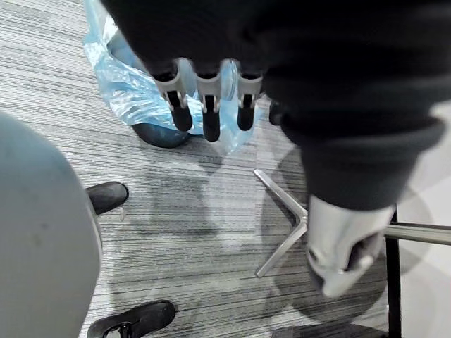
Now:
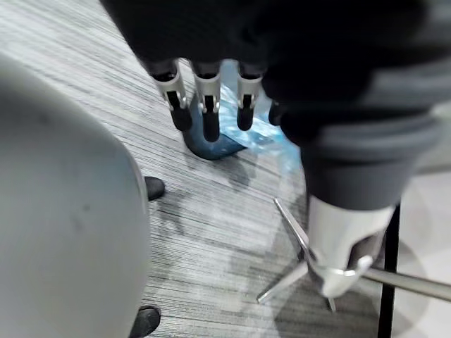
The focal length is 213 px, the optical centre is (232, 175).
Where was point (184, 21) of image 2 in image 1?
on the gripper
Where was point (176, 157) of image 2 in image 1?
[132, 153]
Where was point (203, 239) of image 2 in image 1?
[185, 231]
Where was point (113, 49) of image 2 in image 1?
[24, 50]
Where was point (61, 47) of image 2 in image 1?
out of view
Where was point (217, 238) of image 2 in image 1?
[200, 226]
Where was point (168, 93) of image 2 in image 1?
on the gripper
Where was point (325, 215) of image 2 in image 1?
on the gripper
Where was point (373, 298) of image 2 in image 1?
hidden
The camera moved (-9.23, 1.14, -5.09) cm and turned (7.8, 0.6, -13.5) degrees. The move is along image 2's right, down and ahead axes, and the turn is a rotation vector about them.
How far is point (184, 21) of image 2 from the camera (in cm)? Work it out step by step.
Same point in image 1: it moves with the camera, so can't triangulate
Estimated depth ≈ 6.0 cm
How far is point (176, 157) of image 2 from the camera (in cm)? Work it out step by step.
Same point in image 1: (132, 153)
Lens distortion: small
Corrected for the turn = (132, 153) rotated by (-7.8, -0.6, 13.5) degrees = (135, 159)
Parallax in x = 135 - 176 = -41 px
Pixels from centre = 135 - 232 = -97 px
Depth = (focal length * move right - pixels from centre * move ahead) / parallax = (213 * (-9.23) - (-97) * (-5.09)) / (-41) = (-1965.99 - 493.73) / (-41) = -2459.72 / (-41) = 60.0 cm
